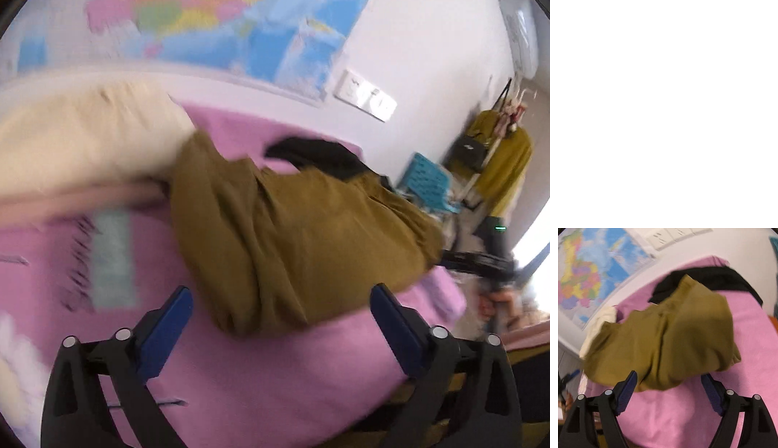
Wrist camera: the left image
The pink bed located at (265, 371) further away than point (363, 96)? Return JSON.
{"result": false}
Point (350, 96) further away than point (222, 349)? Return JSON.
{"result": true}
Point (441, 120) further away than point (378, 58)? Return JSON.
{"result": true}
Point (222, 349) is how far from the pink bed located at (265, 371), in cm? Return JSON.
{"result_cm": 4.5}
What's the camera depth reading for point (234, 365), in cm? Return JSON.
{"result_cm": 16.8}
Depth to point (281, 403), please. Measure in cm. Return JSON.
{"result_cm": 15.6}
